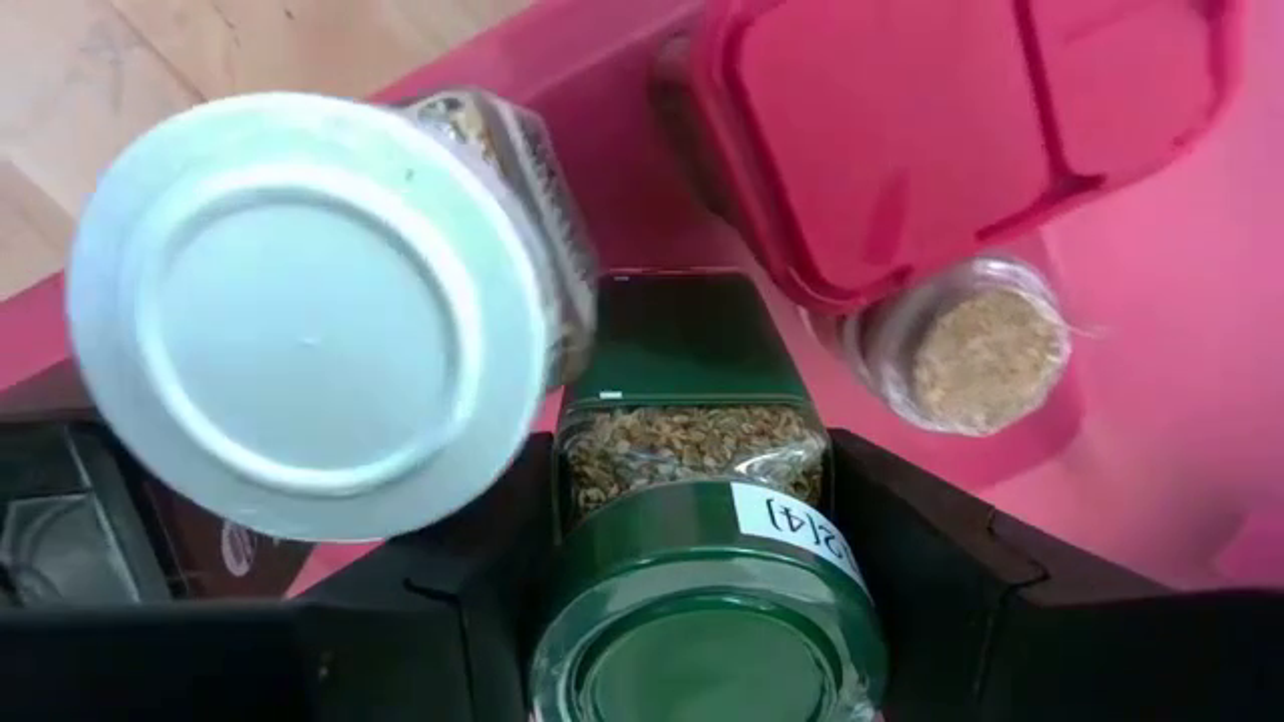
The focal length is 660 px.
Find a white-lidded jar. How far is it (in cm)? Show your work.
Location: (301, 301)
Opposite edges: (329, 96), (334, 539)
Size in pixels = sqrt((334 - 329)**2 + (539 - 96)**2) = 443 px
Actual size ~ 4.5 cm
Distance = focal length * actual size / size in pixels = 660 * 4.5 / 443 = 6.7 cm
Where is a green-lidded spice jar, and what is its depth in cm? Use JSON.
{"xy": [701, 600], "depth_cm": 7.0}
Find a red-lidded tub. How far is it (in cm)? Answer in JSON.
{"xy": [943, 121], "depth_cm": 8.4}
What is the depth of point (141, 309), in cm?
6.1
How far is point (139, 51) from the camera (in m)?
0.148
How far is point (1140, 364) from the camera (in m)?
0.194
